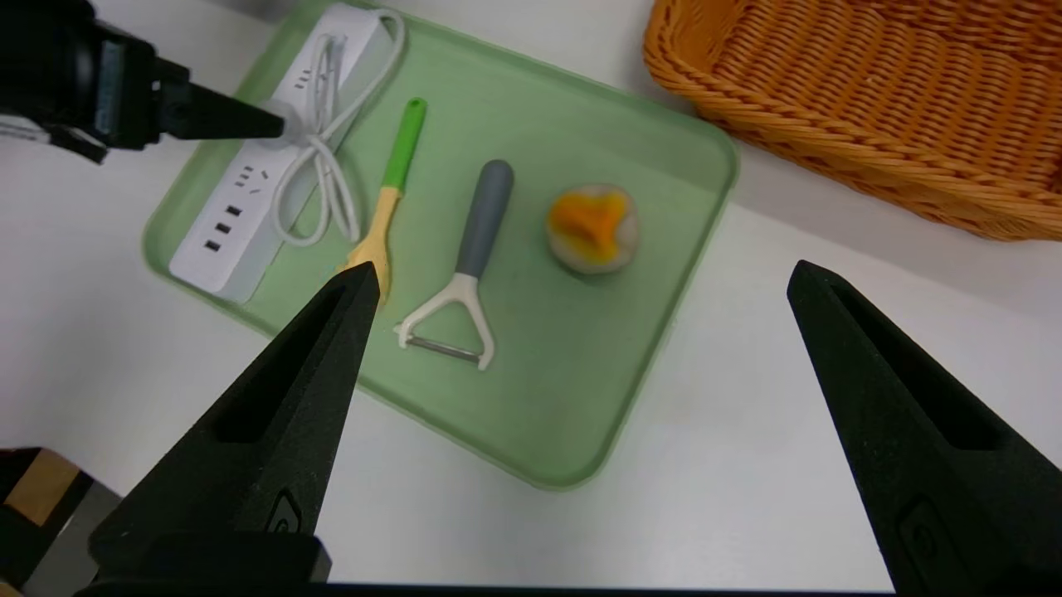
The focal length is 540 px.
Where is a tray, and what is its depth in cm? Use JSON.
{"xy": [533, 411], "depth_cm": 34.7}
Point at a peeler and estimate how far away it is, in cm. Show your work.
Position in the image: (495, 175)
Endpoints: (441, 353), (497, 160)
Size in the image = sqrt((497 - 441)^2 + (353 - 160)^2) = 201 px
Physical size: about 13.7 cm
Distance from the camera = focal length * physical size / size in the image = 540 * 13.7 / 201 = 36.8 cm
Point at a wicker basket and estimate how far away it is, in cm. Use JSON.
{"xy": [898, 94], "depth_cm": 36.1}
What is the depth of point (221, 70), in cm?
45.1
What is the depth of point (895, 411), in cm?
8.2
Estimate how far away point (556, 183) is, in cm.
38.5
